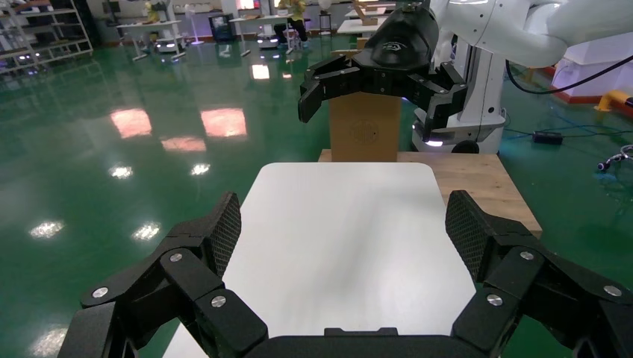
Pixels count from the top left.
Straight-line distance, the surface at (540, 289) to the surface at (559, 301) in inches? 0.2 inches
I need to know if the surface at (559, 301) is closer than 5 inches to the camera. yes
Depth comparison between the surface at (433, 342) and the surface at (537, 263): which is farther? the surface at (537, 263)
From this vantage point, how far off is the surface at (540, 289) in inches? 3.9 inches
Is the gap between the camera and the surface at (586, 277) smaller than 1.7 inches? no
what is distance between the surface at (537, 263) and the surface at (433, 342)
Give it in inches. 2.1 inches
